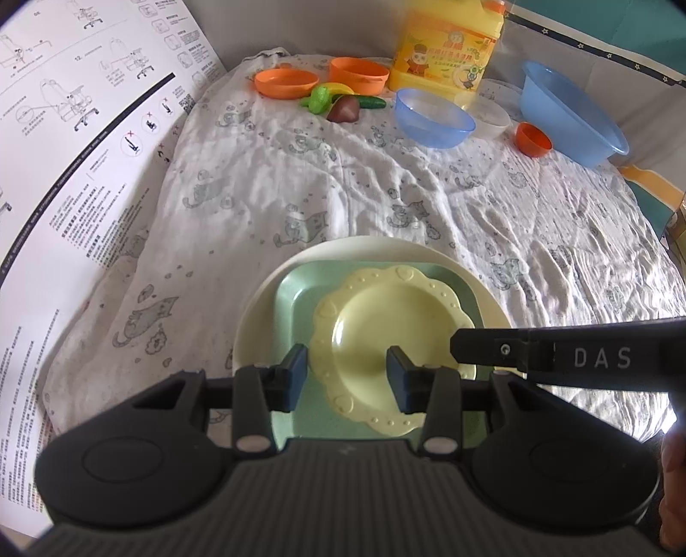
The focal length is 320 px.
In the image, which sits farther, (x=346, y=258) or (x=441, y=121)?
(x=441, y=121)

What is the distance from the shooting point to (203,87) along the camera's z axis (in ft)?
1.43

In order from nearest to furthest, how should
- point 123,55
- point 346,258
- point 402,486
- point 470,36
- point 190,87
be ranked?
1. point 402,486
2. point 346,258
3. point 123,55
4. point 470,36
5. point 190,87

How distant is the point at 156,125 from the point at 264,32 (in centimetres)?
34.4

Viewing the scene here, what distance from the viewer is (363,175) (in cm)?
31.2

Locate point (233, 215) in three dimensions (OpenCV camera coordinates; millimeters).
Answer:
(-97, -52, 260)

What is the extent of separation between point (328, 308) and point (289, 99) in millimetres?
342

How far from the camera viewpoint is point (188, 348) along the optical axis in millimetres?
192

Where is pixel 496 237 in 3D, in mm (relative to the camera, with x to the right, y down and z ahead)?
(150, -38, 292)

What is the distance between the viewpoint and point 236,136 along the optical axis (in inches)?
12.85

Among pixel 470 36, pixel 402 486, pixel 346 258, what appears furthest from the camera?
pixel 470 36

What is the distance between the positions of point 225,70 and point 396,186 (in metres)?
0.51

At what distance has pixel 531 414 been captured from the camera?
6.5cm

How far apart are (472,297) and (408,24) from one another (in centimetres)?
42.1

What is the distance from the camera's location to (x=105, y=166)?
0.25 m

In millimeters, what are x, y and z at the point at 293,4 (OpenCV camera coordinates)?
(-102, -518, 440)

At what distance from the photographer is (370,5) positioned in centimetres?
44.0

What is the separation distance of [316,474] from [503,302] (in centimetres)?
24.2

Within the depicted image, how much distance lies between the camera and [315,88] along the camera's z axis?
353mm

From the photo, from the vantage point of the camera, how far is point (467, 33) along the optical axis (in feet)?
1.15

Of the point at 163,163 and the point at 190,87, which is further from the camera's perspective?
the point at 190,87

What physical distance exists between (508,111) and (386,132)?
1.119ft
